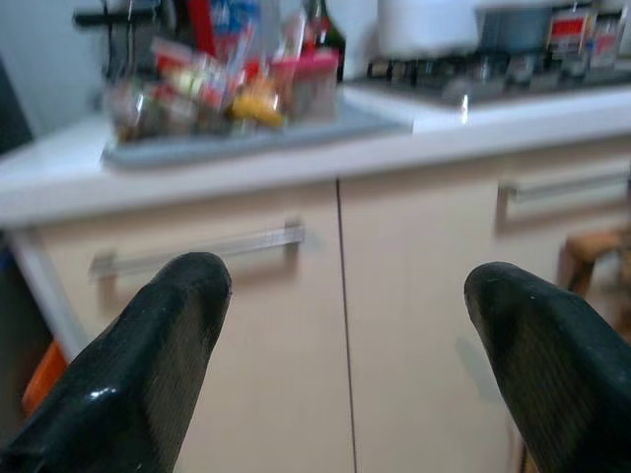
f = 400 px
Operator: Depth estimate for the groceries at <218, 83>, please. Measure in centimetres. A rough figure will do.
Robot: 39 centimetres
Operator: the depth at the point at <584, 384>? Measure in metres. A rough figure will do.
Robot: 0.06 metres
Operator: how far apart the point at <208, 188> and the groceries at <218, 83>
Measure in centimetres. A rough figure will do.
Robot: 10 centimetres
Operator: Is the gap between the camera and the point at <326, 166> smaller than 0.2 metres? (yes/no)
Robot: no
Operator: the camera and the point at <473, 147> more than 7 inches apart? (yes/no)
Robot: yes
